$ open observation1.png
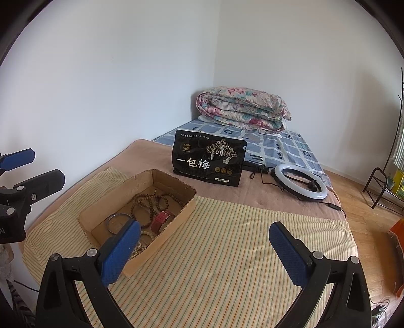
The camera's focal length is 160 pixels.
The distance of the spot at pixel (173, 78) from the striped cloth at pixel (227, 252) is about 966 millimeters.
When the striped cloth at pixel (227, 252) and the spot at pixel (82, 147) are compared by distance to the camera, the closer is the striped cloth at pixel (227, 252).
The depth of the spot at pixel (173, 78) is 828 millimeters.
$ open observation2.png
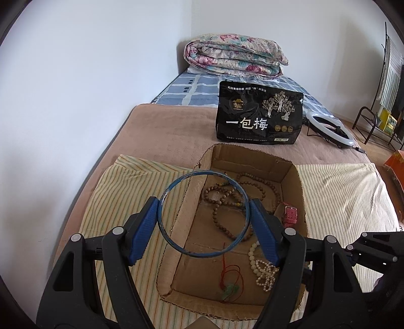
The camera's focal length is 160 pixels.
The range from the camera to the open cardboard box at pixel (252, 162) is 289 millimeters.
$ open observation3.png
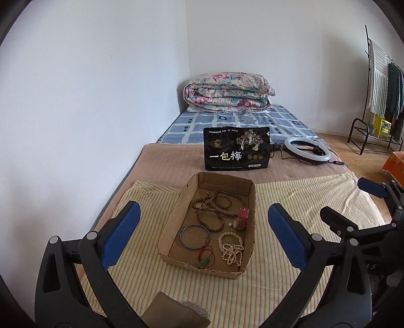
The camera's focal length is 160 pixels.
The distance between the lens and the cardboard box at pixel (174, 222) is 326 millimeters.
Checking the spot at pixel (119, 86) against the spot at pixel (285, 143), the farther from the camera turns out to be the spot at pixel (285, 143).
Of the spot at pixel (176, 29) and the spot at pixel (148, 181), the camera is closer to the spot at pixel (148, 181).
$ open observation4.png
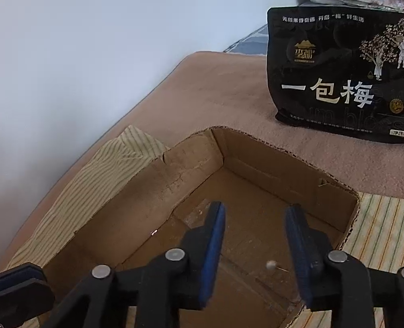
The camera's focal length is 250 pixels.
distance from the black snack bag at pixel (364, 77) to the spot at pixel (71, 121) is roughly 462 millimeters
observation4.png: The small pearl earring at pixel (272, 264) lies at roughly 190 millimeters from the camera.
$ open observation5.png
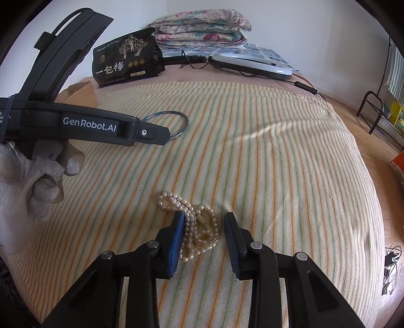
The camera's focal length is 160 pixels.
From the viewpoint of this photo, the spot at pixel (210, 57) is 396 millimeters away.
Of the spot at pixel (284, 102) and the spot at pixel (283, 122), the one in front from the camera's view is the spot at pixel (283, 122).
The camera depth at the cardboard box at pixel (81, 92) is 214 millimeters.
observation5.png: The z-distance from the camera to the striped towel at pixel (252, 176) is 142 millimeters.
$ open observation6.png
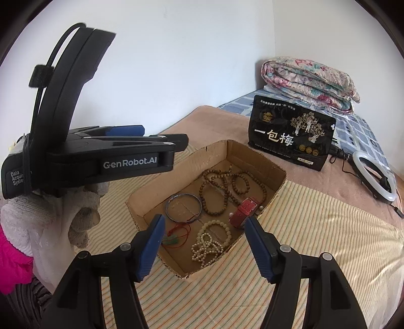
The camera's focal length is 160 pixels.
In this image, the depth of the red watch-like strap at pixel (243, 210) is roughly 222 millimeters.
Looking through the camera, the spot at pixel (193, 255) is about 226 millimeters away.
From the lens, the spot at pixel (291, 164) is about 372 millimeters away.
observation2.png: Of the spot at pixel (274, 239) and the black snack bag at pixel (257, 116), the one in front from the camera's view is the spot at pixel (274, 239).
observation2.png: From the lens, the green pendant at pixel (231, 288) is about 156 millimeters away.
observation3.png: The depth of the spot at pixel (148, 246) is 305 millimeters.
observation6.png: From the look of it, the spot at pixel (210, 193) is 316 millimeters from the camera.
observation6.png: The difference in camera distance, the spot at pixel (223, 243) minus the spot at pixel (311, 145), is -86 millimeters.
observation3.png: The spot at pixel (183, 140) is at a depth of 806 millimeters.
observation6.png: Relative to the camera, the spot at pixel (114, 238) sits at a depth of 254 millimeters.
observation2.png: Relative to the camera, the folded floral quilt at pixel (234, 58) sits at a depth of 895 millimeters.
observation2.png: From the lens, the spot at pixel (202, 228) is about 226 millimeters away.
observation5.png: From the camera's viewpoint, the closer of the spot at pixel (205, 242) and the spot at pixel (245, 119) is the spot at pixel (205, 242).
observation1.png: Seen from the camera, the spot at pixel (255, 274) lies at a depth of 256 millimeters.
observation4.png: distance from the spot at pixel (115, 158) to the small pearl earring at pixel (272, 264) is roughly 281 millimeters
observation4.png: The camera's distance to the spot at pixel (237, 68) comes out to 459 millimeters.
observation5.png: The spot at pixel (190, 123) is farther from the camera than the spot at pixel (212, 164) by 42 millimeters.
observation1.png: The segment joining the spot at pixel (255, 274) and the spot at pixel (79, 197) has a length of 530 millimeters.
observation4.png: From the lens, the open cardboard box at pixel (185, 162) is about 253 millimeters away.
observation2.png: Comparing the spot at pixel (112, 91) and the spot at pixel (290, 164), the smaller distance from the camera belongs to the spot at pixel (290, 164).
